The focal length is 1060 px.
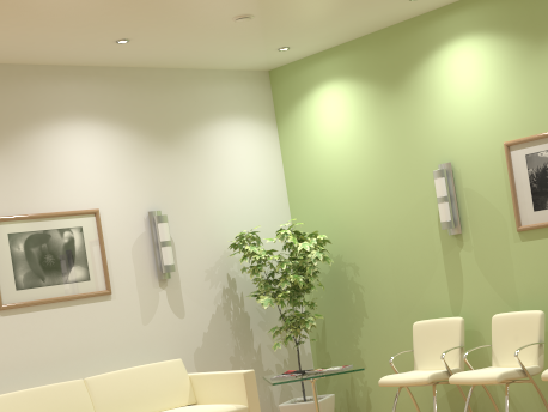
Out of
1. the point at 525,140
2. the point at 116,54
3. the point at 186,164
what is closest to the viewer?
the point at 525,140

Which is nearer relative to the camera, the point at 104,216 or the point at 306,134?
the point at 104,216

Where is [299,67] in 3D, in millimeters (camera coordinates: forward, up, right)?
(9807, 1260, 238)

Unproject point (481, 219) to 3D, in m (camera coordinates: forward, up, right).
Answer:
(8.39, -0.11, 1.65)

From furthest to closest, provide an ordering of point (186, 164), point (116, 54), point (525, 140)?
point (186, 164), point (116, 54), point (525, 140)

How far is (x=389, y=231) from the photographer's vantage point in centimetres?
912

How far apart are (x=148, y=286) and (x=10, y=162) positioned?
154 centimetres

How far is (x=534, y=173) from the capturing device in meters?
7.99

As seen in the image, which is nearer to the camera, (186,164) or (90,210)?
(90,210)

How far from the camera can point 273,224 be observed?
9.87 metres

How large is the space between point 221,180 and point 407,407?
259 cm

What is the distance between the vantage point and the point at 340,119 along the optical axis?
947 centimetres

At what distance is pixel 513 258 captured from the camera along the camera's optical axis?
322 inches

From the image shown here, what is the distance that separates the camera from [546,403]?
7.62 m

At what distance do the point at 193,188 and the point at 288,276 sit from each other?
1141 millimetres

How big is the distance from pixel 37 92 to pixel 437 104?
10.4ft

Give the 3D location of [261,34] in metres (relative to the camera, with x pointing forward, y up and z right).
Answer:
(8.58, 1.37, -0.10)

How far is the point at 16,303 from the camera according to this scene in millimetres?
8009

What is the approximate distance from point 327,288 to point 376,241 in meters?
0.78

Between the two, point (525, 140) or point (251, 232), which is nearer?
point (525, 140)

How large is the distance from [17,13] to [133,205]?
2293mm

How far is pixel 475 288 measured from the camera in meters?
8.47

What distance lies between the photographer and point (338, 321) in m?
9.65
